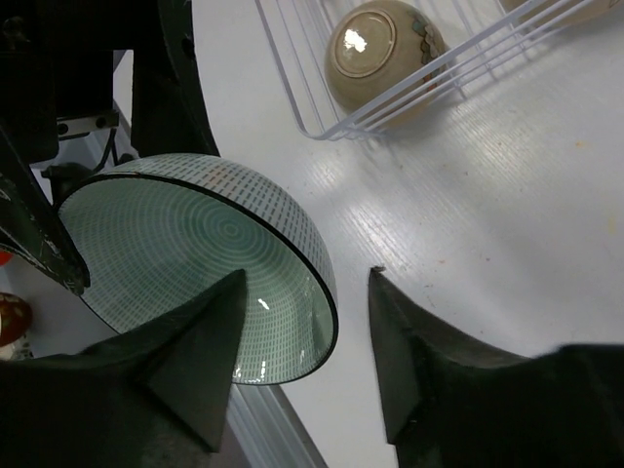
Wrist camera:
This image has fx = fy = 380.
depth from camera for the spot at (292, 346)
=> ~6.7 inches.
the depth at the spot at (567, 70)?
=> ~12.7 inches.
Checking: how far is the spot at (271, 69) from my camera right now?
=> ~19.2 inches.
Find the distance between the spot at (256, 181) and the camera.
=> ~5.0 inches.
How far away does the spot at (542, 64) sit from the point where this was shot?
=> ~13.1 inches.
